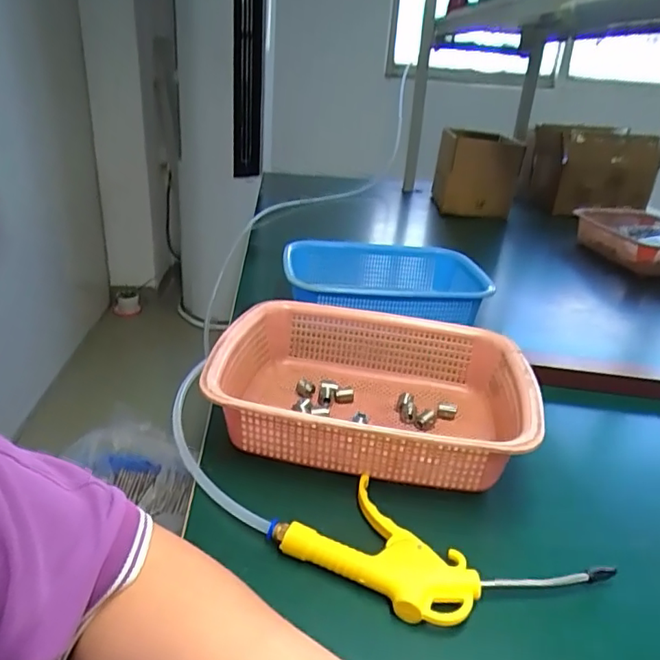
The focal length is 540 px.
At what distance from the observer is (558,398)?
655mm

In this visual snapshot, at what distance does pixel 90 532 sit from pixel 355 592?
185 mm

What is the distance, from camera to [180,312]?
280.8 centimetres

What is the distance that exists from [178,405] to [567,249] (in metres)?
0.949

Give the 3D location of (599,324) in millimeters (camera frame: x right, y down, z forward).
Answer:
(520, -11, 1048)

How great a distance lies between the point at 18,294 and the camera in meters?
1.762

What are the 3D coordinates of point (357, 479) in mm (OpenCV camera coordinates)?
(24, 132, 481)

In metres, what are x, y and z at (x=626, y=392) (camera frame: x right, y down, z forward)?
(0.354, 0.074, 0.649)

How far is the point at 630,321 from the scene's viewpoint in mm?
1038

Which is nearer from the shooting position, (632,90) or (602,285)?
(602,285)

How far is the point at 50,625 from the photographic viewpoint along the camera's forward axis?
0.254 metres

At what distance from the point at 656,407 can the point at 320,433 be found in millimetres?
440

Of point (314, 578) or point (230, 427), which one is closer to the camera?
point (314, 578)

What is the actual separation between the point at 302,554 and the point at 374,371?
0.279m

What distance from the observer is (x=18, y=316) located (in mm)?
1744

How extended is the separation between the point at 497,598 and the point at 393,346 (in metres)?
0.307

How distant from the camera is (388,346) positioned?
24.77 inches

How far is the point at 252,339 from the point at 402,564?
0.293 metres

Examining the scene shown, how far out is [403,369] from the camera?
644 mm

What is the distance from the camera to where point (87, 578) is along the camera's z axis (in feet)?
0.913

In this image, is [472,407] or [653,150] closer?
[472,407]

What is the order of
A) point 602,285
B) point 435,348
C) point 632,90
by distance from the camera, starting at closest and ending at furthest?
point 435,348 < point 602,285 < point 632,90

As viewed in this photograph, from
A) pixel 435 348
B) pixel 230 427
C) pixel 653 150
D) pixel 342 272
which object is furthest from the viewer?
pixel 653 150
